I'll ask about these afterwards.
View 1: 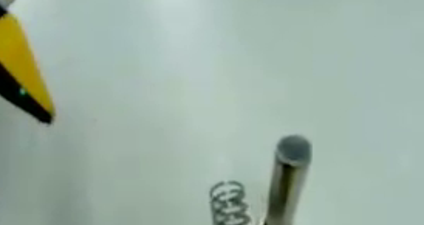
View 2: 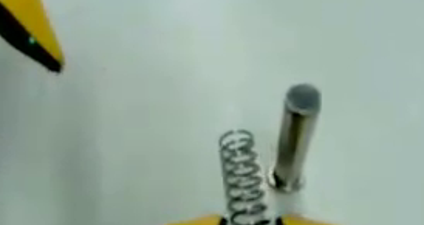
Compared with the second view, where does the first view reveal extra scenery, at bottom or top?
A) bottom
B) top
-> B) top
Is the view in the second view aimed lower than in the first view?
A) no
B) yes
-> B) yes
